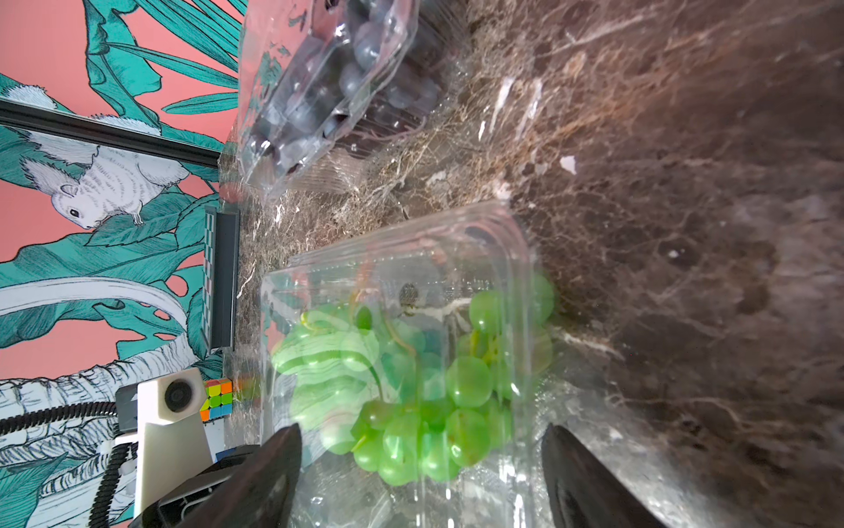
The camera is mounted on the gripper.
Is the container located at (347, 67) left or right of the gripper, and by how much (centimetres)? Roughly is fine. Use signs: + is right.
-3
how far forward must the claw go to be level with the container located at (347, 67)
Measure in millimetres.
75
